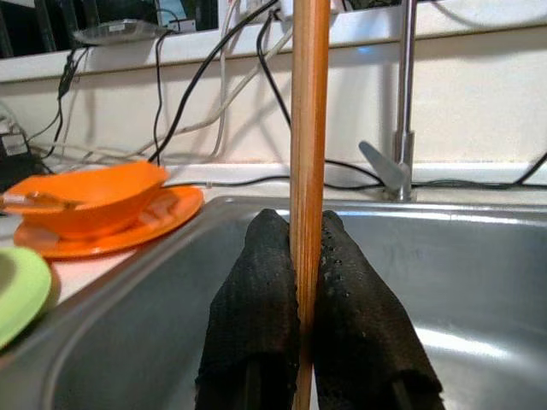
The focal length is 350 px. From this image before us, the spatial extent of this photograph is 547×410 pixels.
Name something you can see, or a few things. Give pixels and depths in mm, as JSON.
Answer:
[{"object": "thin wooden stick", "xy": [309, 129], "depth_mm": 72}]

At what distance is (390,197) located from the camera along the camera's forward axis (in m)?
0.460

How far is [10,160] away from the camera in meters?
0.649

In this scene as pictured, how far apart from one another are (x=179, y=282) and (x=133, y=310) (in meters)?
0.072

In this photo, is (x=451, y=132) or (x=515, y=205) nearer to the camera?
(x=515, y=205)

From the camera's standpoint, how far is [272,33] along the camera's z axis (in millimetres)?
455

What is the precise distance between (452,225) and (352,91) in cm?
22.5

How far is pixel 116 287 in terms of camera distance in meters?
0.307

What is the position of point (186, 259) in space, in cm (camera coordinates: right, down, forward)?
(-9.9, 6.6, 39.5)

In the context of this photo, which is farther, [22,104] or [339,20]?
[22,104]

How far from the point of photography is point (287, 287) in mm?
64

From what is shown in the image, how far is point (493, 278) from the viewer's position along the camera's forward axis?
0.399 meters

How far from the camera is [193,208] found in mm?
447

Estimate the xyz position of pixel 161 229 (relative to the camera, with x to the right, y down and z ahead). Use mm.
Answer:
(-130, 32, 398)

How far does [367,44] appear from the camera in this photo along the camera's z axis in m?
0.452

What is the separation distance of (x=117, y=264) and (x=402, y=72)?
38.1 centimetres

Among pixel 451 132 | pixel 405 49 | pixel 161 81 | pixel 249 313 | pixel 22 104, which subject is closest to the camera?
pixel 249 313

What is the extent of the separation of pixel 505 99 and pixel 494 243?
19.0cm
